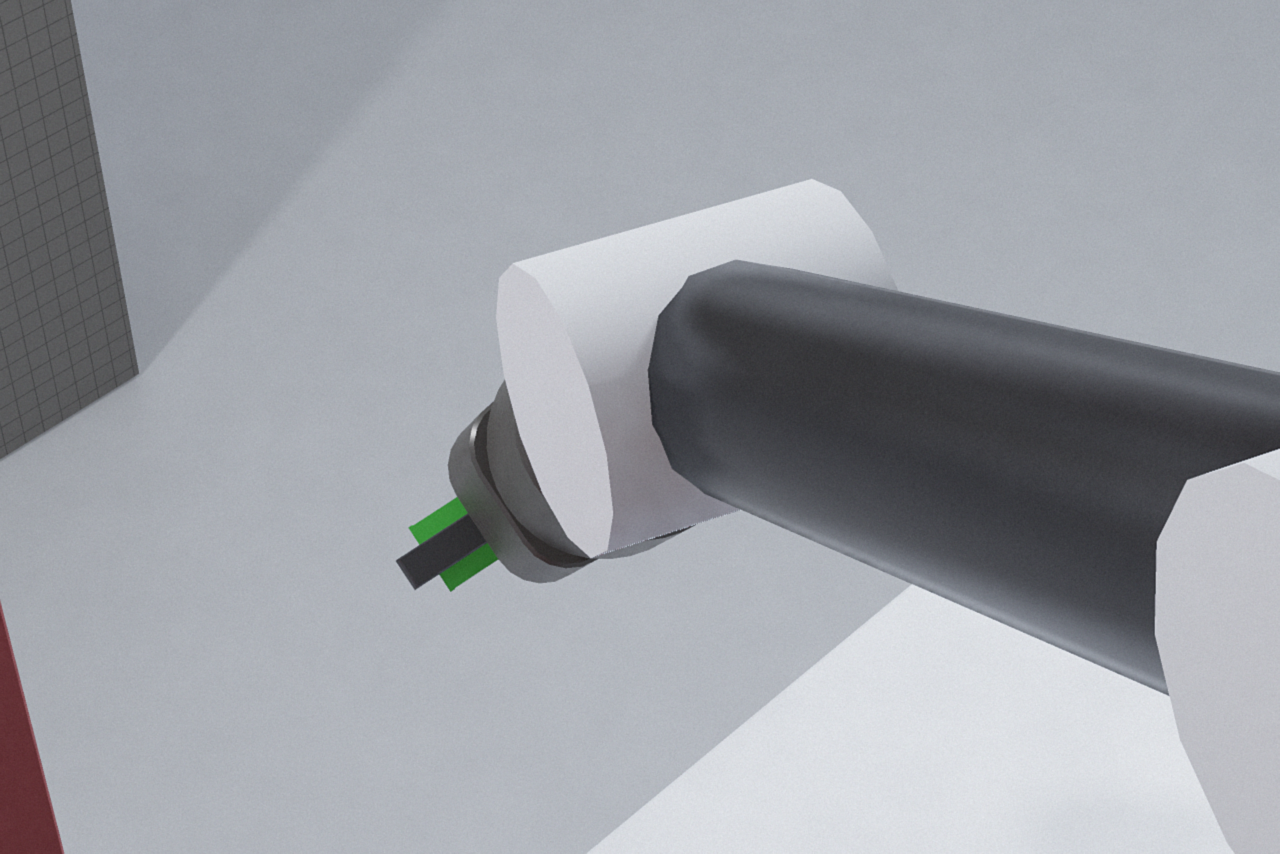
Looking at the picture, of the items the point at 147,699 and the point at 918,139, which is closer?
the point at 147,699

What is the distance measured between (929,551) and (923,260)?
6.192 ft

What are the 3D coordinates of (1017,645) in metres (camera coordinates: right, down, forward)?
(0.147, 0.085, 1.016)

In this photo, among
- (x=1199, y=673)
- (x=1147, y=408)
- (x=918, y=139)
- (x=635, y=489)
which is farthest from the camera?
(x=918, y=139)

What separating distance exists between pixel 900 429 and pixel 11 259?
1.670m

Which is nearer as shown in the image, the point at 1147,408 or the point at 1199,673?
the point at 1199,673

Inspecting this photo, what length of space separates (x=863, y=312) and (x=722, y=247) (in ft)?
0.294

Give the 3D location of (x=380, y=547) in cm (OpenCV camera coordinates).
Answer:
(-20.6, 9.6, 207.3)

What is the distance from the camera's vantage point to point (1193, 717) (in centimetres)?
36.2

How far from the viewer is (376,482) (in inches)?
83.70

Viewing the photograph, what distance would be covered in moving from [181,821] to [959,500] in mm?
1512

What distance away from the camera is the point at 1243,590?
1.112 ft

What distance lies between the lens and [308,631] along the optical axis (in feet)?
6.592

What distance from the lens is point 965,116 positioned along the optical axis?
247.9cm

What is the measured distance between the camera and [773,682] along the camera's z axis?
1.971 meters

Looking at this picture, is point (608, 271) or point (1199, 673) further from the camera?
point (608, 271)

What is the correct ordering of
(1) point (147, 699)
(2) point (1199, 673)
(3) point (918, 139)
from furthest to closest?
(3) point (918, 139) → (1) point (147, 699) → (2) point (1199, 673)

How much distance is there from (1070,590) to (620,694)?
1.566m

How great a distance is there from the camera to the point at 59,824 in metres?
1.876

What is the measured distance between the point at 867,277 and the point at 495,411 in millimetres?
150

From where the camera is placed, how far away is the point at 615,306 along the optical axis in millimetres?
576

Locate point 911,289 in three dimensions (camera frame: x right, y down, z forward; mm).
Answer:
(239, -121, 2298)

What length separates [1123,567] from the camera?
0.393 m
